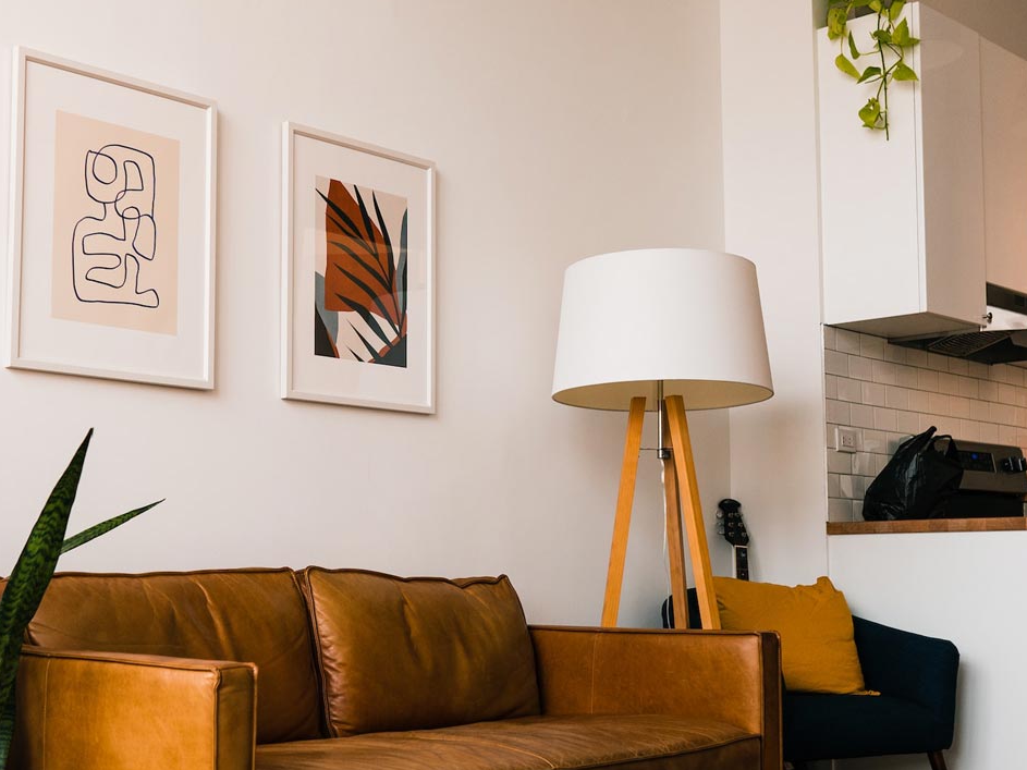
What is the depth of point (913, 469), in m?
4.789
